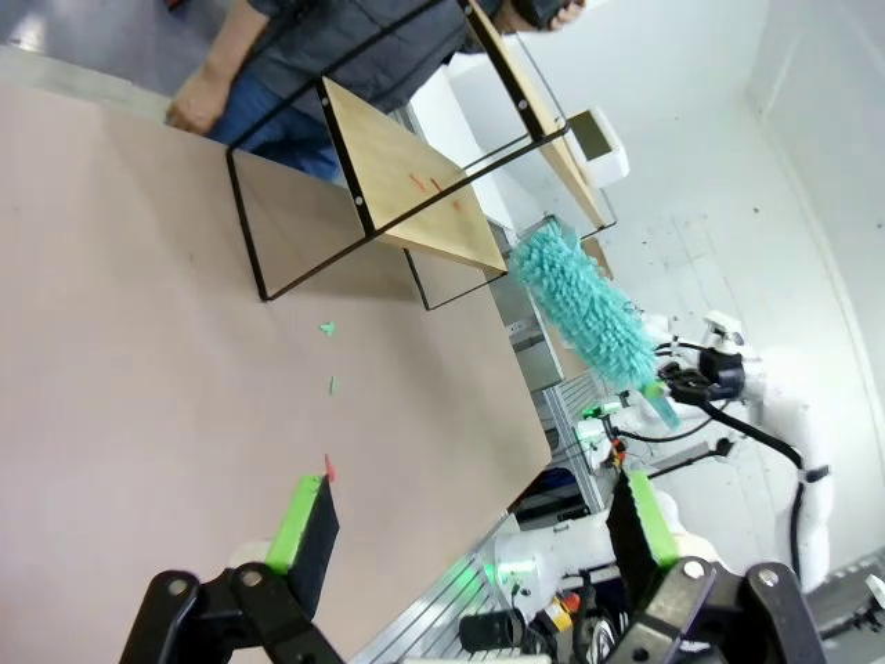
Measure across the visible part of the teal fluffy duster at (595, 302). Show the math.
Real span ≈ 10.1 cm
Opposite edges: (561, 332), (614, 287)
Span in the image = √((614 − 561)² + (332 − 287)²) = 70 px
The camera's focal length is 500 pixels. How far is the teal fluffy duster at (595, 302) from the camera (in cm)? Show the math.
Distance = focal length × real span ÷ span in the image = 500 × 10.1 ÷ 70 = 72.1 cm
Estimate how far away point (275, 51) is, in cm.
65.5
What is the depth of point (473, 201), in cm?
80.4
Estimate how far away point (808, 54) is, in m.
1.933
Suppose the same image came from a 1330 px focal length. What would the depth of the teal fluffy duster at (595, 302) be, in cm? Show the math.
Distance = focal length × real span ÷ span in the image = 1330 × 10.1 ÷ 70 = 191.9 cm
